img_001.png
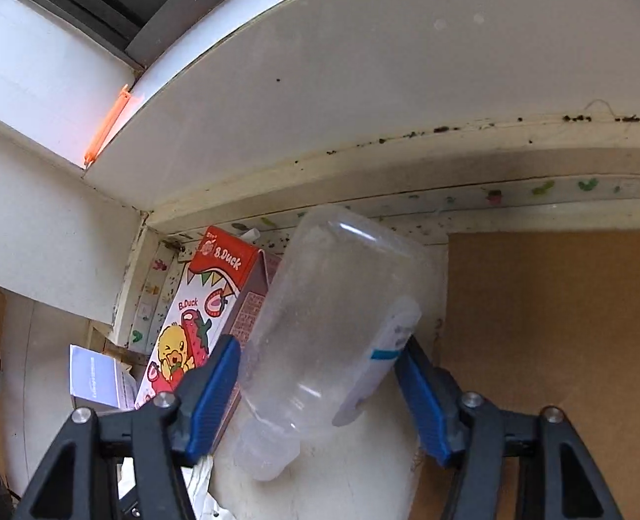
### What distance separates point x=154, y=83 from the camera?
Roughly 122 mm from the viewpoint.

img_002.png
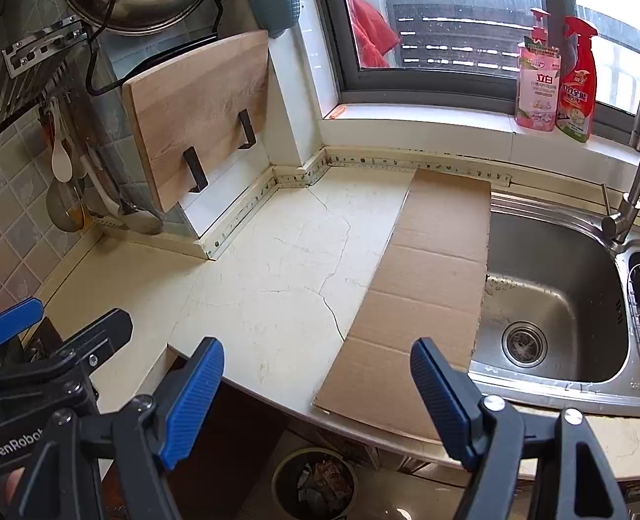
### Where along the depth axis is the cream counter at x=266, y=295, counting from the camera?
The camera is 466 mm from the cream counter at x=266, y=295.

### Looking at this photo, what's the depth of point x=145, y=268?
About 588 mm from the camera.

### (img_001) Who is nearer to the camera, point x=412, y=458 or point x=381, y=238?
Going with point x=381, y=238.

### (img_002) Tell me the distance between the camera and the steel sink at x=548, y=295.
Its depth is about 540 mm.

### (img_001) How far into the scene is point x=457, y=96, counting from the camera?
Close to 87 mm.

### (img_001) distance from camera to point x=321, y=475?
121 mm or so.

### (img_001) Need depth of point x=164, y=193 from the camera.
Around 189 mm.

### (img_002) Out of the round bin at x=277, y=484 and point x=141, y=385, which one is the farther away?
The round bin at x=277, y=484.

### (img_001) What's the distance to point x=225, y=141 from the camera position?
Roughly 132 mm from the viewpoint.

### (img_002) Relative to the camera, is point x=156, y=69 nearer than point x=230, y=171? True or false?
True.

